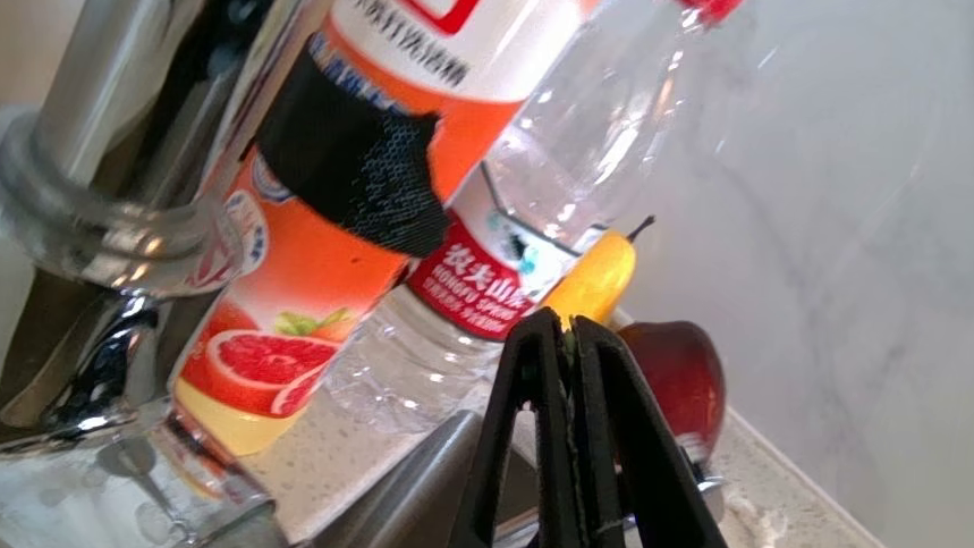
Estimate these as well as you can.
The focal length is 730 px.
**If the photo were rotated 180 degrees, which side would the red fruit seen at (263, 365) end up on, left or right?**
right

**By the rule that equal-sized things look smaller with distance, which of two equal-sized objects at these positions would seem smallest, the faucet or the red fruit seen at (263, 365)?**
the red fruit

**If the robot shifts sideways to the camera's left, does it go toward or away from the faucet?**
toward

**Using clock directions with 12 straight ahead, is the faucet nearer 3 o'clock or 9 o'clock for someone behind the camera facing the same way?**
9 o'clock

